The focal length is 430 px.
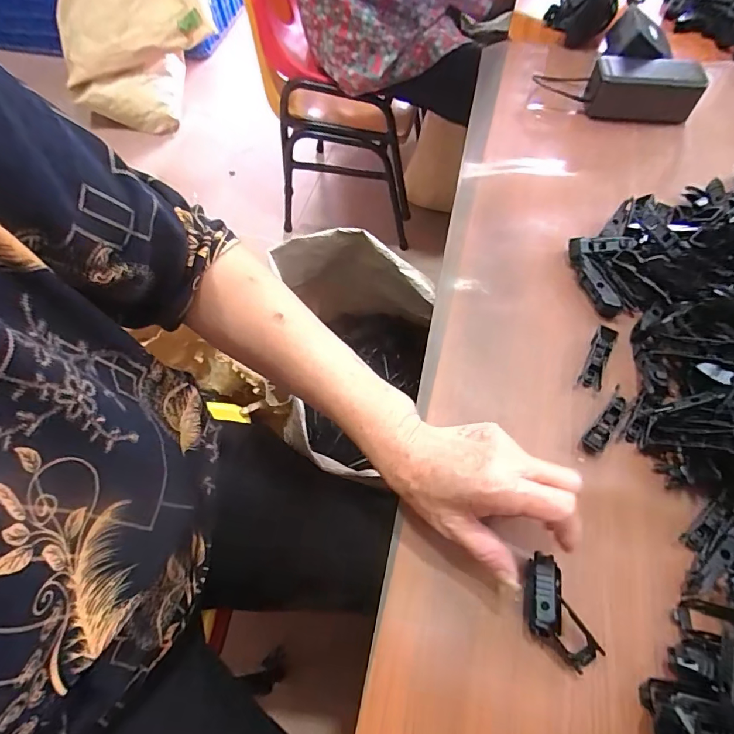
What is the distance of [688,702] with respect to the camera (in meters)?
0.242

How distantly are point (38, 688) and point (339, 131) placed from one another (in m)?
1.071

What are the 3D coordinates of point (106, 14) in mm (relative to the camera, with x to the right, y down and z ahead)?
(-765, -1042, 1367)

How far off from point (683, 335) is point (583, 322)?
0.273ft

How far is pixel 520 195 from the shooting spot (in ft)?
1.646

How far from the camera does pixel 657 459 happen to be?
34.0 centimetres

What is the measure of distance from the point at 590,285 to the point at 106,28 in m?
1.667

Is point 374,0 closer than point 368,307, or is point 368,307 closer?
point 368,307

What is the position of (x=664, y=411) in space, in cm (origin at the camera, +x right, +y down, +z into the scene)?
(24.7, 3.7, 34.3)

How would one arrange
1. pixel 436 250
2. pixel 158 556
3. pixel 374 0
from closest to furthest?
pixel 158 556 → pixel 374 0 → pixel 436 250

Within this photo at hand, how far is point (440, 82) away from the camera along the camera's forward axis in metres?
0.832

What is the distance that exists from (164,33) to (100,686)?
171.0 cm

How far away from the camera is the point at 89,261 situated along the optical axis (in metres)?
0.257

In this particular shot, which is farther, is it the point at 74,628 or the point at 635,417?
the point at 635,417

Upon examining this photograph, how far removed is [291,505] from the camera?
1.387ft

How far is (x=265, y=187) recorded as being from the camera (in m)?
1.644

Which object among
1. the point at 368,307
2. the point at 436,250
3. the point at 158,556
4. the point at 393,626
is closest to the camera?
the point at 393,626

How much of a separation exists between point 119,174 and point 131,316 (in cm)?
9.6

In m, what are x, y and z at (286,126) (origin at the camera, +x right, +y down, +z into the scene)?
(-0.187, -0.571, 1.061)

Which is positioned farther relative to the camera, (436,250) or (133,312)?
(436,250)

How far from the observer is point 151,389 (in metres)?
0.341

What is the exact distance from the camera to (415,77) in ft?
2.796

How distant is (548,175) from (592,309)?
0.204 metres
